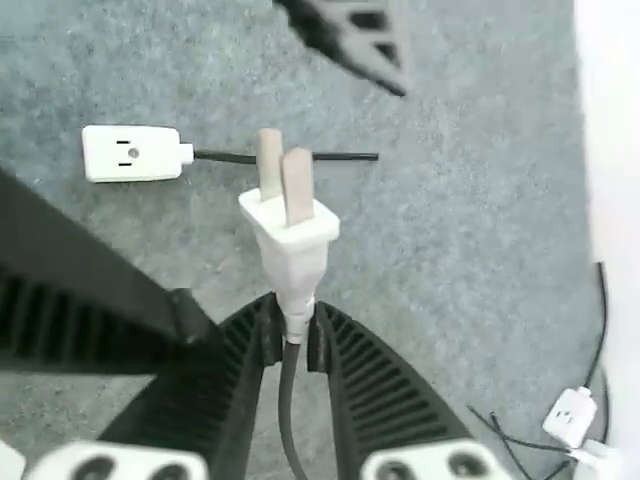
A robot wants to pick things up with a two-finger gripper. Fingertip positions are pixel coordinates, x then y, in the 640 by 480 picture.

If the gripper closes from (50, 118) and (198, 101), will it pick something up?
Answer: No

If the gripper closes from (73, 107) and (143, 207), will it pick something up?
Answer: Yes

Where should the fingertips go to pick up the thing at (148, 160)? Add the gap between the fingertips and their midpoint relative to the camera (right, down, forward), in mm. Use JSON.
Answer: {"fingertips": [[136, 110], [143, 199]], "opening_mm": 51, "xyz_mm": [-111, -50, 264]}

